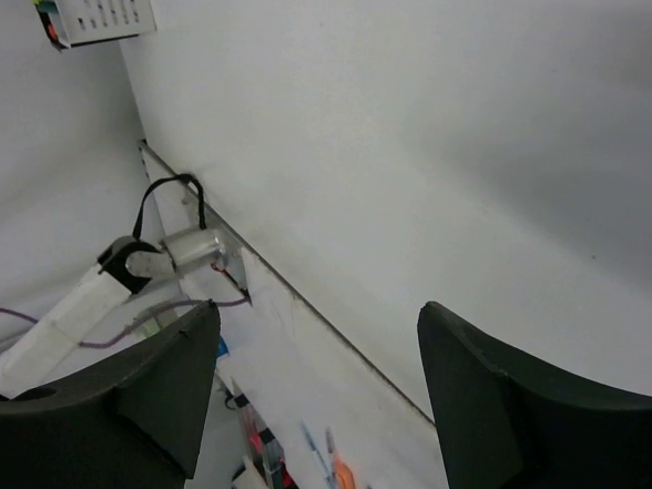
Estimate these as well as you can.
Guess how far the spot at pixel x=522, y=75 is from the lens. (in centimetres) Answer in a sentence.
The distance from the camera to the spot at pixel x=522, y=75 is 20.8 centimetres.
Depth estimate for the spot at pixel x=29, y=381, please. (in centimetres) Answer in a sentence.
From the lens, the spot at pixel x=29, y=381 is about 55.8 centimetres away.
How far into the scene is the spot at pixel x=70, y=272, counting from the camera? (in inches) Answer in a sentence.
From the viewpoint of this photo, the spot at pixel x=70, y=272 is 37.9 inches away.
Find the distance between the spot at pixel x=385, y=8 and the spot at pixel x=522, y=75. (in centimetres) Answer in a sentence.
The spot at pixel x=522, y=75 lies at a distance from the spot at pixel x=385, y=8 of about 9.8 centimetres.
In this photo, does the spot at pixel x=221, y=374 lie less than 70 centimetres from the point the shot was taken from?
Nope.
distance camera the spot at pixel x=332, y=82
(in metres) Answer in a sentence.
Relative to the camera, the spot at pixel x=332, y=82 sits at a depth of 0.324 metres.
